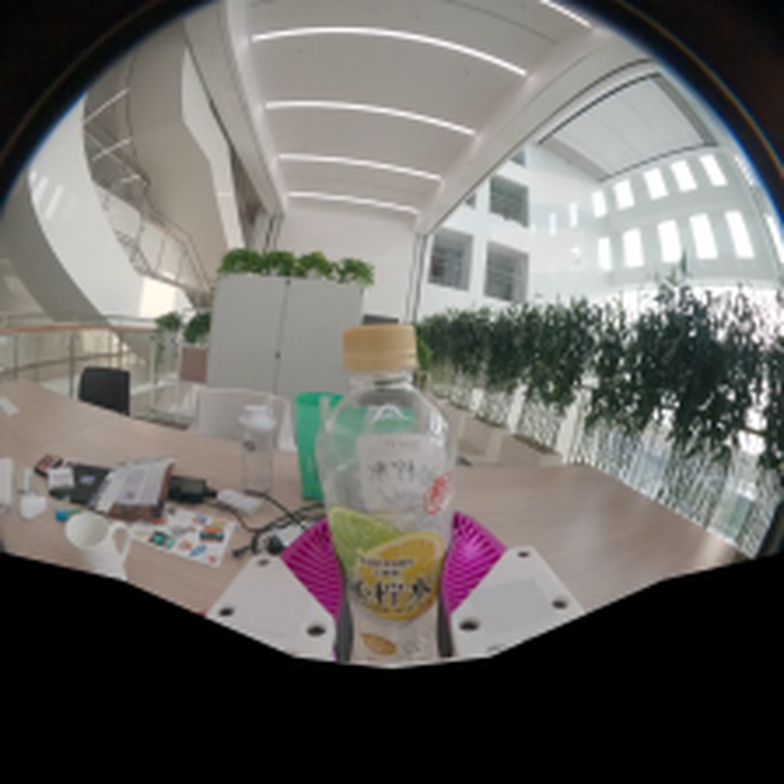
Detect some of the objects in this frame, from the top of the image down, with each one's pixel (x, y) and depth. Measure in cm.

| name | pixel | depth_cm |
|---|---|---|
| green potted plant | [239, 260] | 272.6 |
| green potted plant | [313, 264] | 294.9 |
| green potted plant | [274, 264] | 284.8 |
| green potted plant | [351, 271] | 304.3 |
| green potted plant | [197, 330] | 282.4 |
| green potted plant | [166, 330] | 267.3 |
| white cabinet | [271, 334] | 281.2 |
| green plastic cup | [309, 407] | 66.2 |
| white chair | [218, 411] | 101.1 |
| clear plastic bottle | [257, 421] | 61.1 |
| white power adapter | [232, 498] | 57.1 |
| sticker sheet | [187, 533] | 41.8 |

